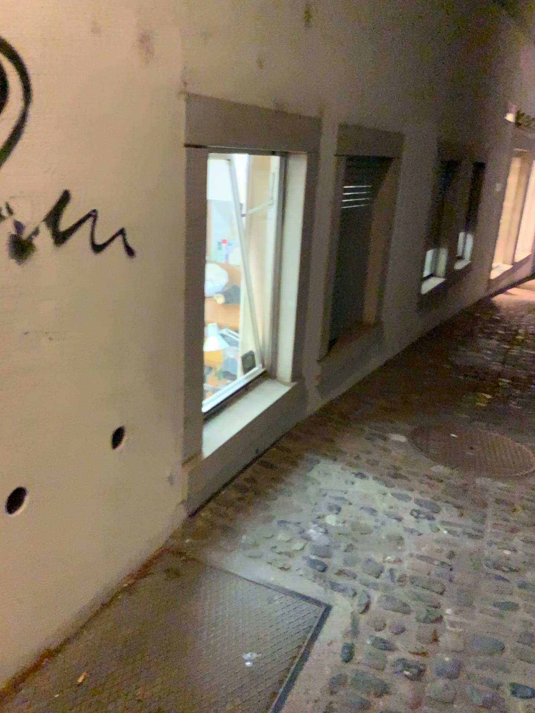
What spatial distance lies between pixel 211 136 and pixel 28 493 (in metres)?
1.30

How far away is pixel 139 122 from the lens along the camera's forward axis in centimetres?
169

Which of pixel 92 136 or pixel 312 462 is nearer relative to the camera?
pixel 92 136

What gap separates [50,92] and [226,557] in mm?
1602

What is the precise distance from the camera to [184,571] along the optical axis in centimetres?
205

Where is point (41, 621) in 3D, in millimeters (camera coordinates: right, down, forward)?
(-627, 761, 1662)

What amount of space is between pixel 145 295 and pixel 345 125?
1.96m

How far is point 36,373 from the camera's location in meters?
1.49

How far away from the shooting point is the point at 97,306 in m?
1.67

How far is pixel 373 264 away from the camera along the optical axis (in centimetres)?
439

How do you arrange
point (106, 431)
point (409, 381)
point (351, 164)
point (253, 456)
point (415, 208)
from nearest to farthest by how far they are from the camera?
point (106, 431), point (253, 456), point (351, 164), point (409, 381), point (415, 208)

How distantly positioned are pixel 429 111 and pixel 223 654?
4.29m

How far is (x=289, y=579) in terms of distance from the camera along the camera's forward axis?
207cm

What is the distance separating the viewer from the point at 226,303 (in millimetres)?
3191

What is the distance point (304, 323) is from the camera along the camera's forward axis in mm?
3311

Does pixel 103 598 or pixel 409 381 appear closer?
pixel 103 598

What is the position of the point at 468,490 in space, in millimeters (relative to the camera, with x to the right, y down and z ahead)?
(978, 686, 2885)

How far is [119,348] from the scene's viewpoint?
1.81 metres

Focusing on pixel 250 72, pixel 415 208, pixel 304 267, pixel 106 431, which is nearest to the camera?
pixel 106 431

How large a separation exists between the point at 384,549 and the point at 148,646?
102 cm

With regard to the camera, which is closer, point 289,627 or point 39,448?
point 39,448

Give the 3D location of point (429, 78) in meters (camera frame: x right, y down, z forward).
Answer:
(1.25, -2.08, 4.57)

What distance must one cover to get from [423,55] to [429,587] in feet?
12.4
